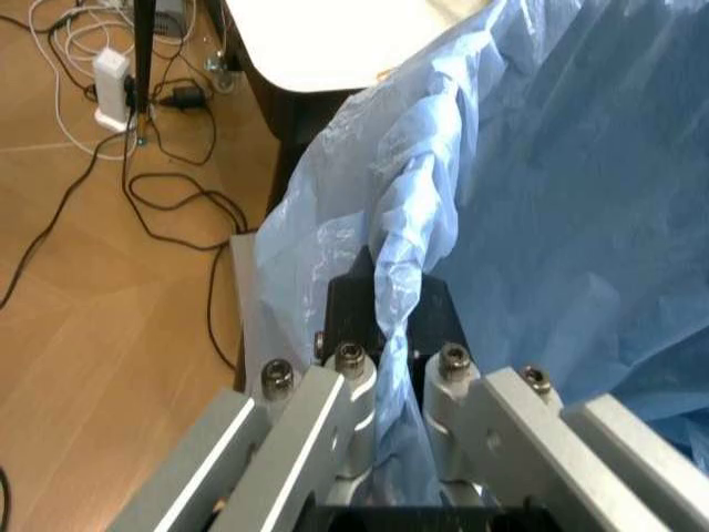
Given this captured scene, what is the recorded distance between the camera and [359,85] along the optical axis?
10.34 inches

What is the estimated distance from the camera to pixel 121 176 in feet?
3.418

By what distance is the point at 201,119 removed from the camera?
1242 mm

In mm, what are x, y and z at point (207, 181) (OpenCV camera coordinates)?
(-464, -214, 1144)

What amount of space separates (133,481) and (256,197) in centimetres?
69.0

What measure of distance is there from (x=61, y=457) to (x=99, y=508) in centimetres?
11.4

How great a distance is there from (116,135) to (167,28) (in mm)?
411

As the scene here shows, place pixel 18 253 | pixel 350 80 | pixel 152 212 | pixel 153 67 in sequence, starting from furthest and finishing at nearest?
pixel 153 67
pixel 152 212
pixel 18 253
pixel 350 80

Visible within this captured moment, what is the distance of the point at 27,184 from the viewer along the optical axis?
0.934 meters

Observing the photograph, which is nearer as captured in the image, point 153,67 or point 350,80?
point 350,80

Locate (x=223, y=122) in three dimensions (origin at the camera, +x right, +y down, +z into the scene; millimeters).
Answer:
(-461, -395, 1272)

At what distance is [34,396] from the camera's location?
29.69 inches

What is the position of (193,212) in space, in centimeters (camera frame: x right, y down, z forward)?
(-48.2, -13.1, 107.9)

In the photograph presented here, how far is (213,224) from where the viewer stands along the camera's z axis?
42.67 inches

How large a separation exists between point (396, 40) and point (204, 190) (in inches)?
38.16

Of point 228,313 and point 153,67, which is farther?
point 153,67

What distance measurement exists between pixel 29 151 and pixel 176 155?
0.368 metres

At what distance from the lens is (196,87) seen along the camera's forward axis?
4.143ft

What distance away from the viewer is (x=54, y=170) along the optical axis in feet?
3.212

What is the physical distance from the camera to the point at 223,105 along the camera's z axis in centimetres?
130.6

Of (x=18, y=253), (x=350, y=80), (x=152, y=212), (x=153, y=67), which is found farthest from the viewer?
(x=153, y=67)

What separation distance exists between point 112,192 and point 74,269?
207 mm

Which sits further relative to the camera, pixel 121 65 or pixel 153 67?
pixel 153 67
